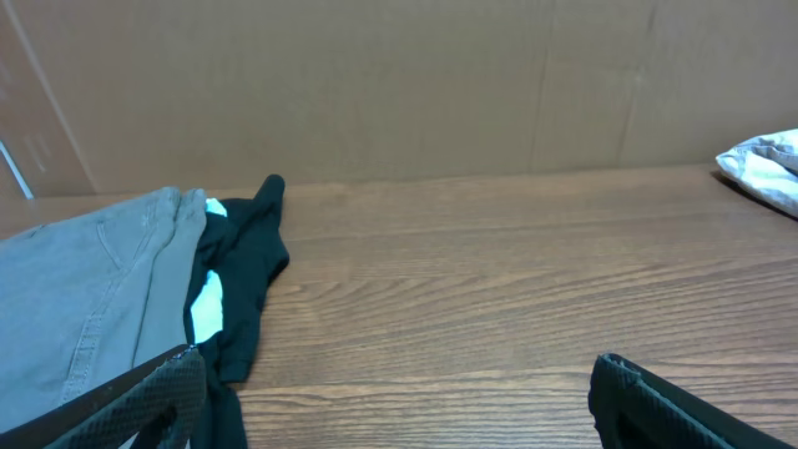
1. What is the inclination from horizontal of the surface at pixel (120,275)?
14 deg
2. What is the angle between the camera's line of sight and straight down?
60 deg
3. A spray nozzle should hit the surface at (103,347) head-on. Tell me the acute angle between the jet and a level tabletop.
75 deg
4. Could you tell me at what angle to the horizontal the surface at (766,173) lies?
27 deg
